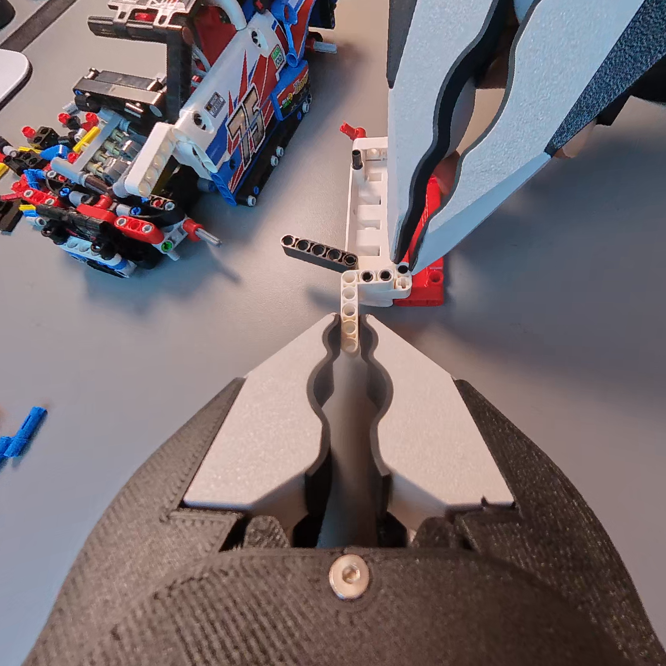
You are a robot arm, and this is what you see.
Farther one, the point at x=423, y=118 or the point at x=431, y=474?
the point at x=423, y=118
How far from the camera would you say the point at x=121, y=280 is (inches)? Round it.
8in
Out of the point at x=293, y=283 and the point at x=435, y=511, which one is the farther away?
the point at x=293, y=283
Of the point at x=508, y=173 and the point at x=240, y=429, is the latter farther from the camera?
no
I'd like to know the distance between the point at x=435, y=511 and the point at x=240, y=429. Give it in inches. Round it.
2in
